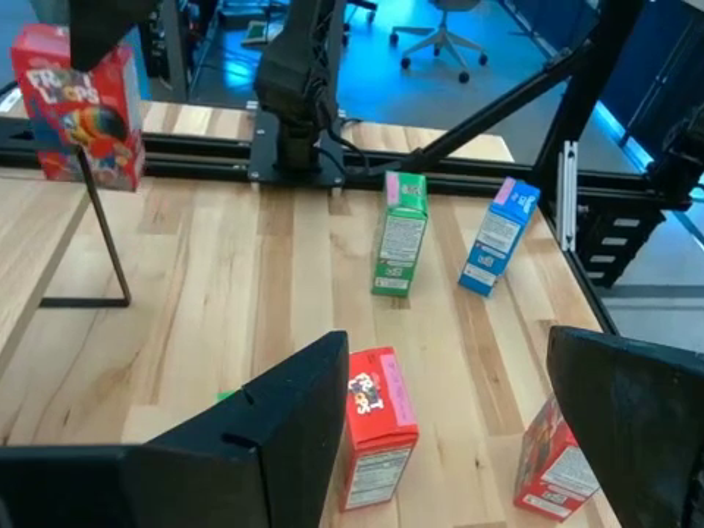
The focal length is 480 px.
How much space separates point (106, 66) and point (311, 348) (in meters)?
0.38

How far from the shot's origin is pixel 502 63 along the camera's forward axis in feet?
12.61

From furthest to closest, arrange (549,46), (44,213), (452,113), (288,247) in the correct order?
(549,46), (452,113), (288,247), (44,213)

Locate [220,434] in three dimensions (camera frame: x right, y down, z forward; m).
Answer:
(-0.017, 0.022, 0.063)

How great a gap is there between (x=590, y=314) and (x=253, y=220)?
0.44 meters

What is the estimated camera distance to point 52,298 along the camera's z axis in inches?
19.31

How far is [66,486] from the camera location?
3.8 cm

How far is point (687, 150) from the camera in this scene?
694 mm

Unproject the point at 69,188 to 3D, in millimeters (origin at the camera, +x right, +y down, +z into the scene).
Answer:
(-214, -58, 387)

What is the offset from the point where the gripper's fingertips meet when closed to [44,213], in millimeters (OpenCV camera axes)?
(-240, -57, 256)

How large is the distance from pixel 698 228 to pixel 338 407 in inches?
127.45

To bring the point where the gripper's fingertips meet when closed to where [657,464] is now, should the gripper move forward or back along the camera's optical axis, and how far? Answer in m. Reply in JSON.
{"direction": "back", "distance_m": 0.045}

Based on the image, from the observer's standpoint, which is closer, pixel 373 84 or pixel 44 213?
pixel 44 213

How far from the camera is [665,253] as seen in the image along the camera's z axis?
2.41 meters

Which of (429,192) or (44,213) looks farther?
(429,192)

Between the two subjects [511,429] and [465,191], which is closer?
[511,429]

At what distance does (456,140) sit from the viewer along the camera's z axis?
2.143ft

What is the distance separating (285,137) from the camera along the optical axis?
629 millimetres

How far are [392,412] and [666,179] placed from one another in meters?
0.72

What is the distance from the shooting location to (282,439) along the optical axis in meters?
0.07

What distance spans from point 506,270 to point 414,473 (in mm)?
306

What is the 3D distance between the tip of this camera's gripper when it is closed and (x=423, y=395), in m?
0.38

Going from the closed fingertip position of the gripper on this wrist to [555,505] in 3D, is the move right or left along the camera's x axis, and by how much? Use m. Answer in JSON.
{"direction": "right", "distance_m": 0.145}

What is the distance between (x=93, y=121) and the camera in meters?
0.42

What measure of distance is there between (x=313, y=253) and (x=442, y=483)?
0.991ft

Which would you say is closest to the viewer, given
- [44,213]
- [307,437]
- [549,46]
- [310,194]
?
[307,437]

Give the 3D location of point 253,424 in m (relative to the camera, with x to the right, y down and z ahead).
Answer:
(-0.013, 0.022, 0.065)
